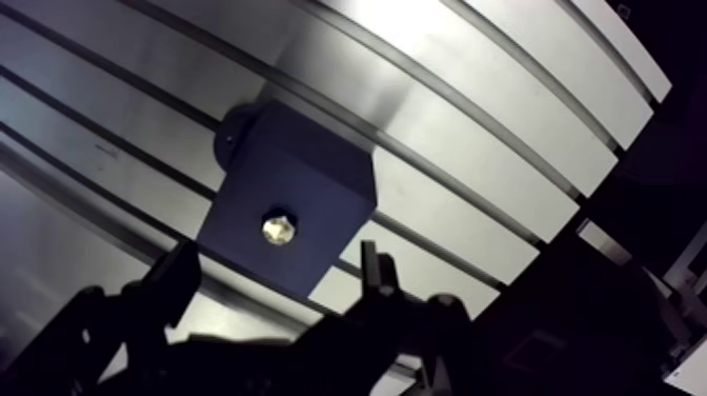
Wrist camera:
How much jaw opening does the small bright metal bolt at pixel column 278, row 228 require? 1.8 centimeters
